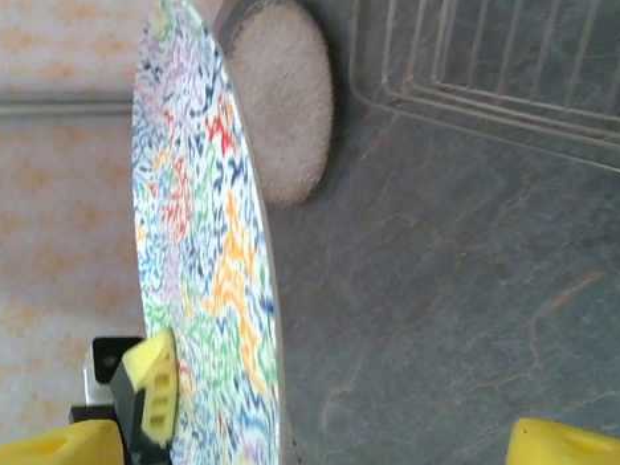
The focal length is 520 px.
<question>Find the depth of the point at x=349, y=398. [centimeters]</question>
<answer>69.7 cm</answer>
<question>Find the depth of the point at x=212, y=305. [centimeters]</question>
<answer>21.5 cm</answer>
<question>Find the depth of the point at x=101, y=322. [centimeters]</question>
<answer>80.8 cm</answer>
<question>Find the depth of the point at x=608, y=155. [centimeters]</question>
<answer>38.7 cm</answer>
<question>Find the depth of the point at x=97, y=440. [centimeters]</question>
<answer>8.2 cm</answer>
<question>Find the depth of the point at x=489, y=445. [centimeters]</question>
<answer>51.8 cm</answer>
